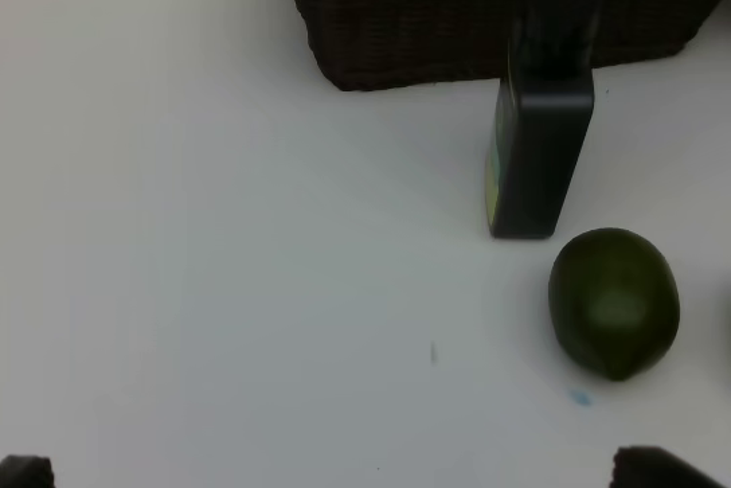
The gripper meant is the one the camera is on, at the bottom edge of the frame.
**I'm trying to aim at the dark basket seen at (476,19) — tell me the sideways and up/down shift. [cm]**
right 9.4 centimeters / up 2.9 centimeters

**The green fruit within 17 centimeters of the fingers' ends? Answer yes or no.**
no

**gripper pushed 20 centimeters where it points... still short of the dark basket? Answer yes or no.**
yes

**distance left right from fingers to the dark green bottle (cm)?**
right 10.7 centimeters

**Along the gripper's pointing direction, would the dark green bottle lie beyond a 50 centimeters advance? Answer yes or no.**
no

